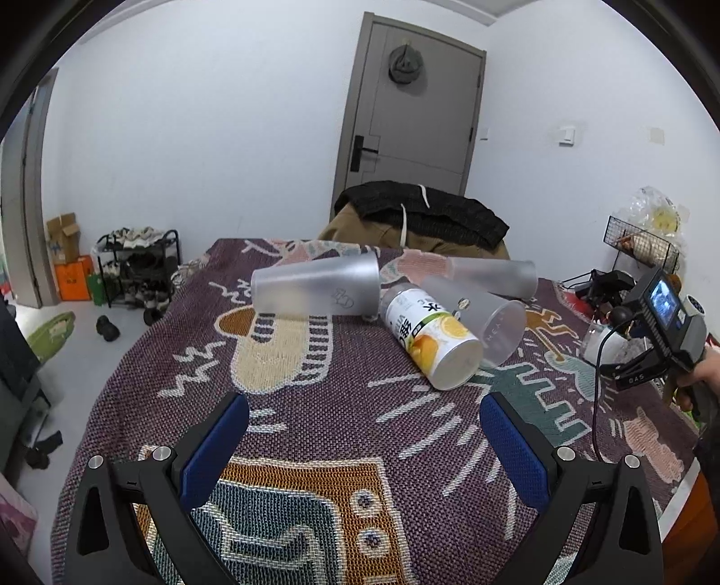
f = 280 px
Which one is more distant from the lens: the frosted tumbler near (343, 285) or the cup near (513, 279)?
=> cup
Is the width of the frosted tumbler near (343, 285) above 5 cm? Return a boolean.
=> True
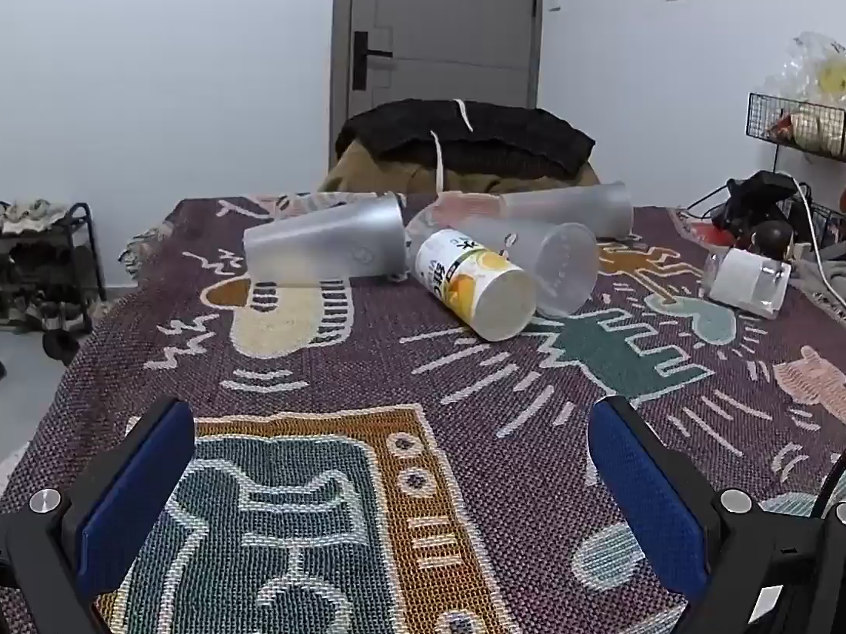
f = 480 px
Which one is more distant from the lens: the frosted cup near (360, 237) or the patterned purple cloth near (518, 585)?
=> frosted cup
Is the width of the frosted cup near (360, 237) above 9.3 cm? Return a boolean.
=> False
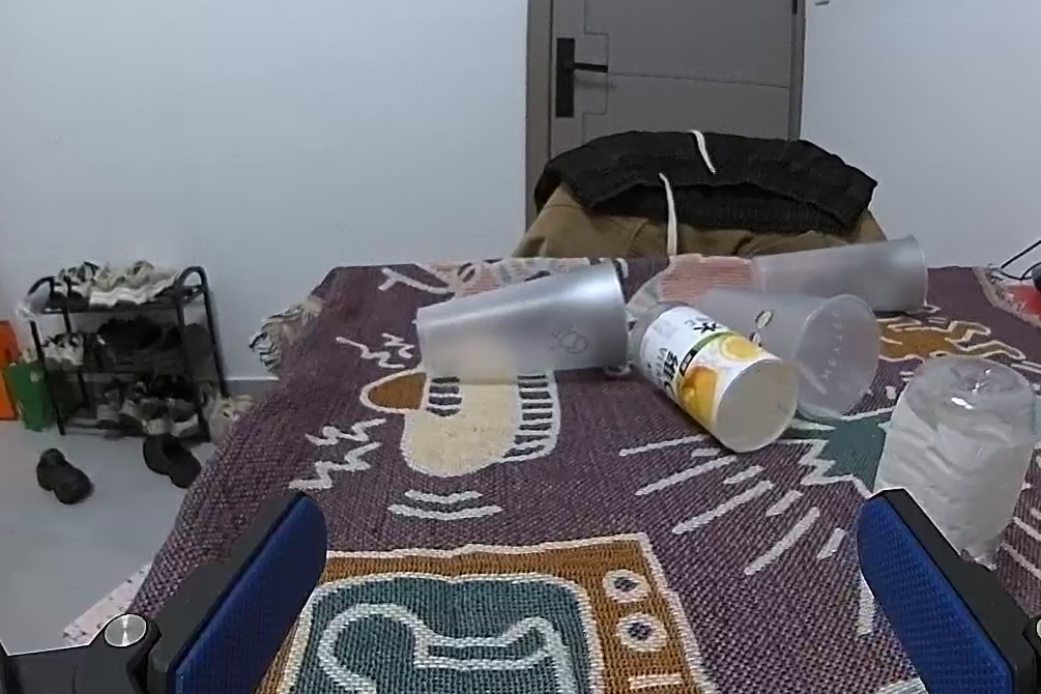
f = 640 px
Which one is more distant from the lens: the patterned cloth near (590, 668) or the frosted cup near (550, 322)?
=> frosted cup
